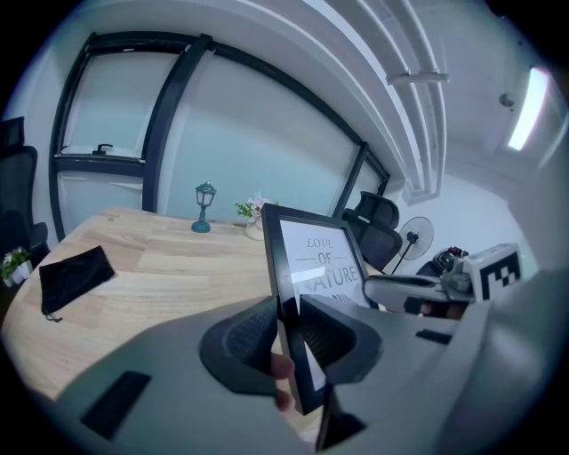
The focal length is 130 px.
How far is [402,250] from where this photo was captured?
182.4cm

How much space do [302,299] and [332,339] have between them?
0.040m

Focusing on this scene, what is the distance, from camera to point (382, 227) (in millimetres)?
673

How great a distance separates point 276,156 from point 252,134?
0.766 ft

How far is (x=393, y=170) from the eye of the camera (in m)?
1.460

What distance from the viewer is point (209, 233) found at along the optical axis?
0.482 metres

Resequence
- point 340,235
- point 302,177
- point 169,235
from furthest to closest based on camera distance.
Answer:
point 302,177
point 169,235
point 340,235

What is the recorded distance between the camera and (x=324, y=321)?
72 mm

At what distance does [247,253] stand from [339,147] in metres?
1.314

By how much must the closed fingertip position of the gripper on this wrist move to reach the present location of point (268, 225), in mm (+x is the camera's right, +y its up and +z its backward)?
(-26, 56, -21)

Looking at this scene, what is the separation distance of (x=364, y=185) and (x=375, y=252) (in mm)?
1188

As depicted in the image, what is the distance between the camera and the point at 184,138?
0.607 m

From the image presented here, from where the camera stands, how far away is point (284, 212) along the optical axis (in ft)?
0.471

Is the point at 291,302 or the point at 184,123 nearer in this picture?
the point at 291,302

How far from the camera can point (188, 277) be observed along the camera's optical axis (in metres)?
0.267

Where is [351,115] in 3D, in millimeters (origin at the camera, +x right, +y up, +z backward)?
(547, 949, -853)

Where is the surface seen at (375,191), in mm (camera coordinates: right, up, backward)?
(1344, 553, -1757)

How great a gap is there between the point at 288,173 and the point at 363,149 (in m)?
0.908

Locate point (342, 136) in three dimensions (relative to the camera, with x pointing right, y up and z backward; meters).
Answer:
(0.561, 0.915, -1.118)

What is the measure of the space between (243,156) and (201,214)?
22.79 inches

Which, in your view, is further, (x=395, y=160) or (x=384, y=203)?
(x=395, y=160)

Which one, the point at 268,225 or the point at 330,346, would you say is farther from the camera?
the point at 268,225

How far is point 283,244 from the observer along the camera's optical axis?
0.420 ft

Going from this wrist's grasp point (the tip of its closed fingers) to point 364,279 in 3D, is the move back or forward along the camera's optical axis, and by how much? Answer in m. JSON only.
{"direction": "forward", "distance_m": 0.047}

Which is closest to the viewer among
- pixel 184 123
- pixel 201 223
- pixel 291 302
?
pixel 291 302

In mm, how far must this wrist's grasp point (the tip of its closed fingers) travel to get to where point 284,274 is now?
16

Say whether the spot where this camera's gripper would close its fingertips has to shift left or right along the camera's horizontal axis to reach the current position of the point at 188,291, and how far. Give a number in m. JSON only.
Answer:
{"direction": "left", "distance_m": 0.220}
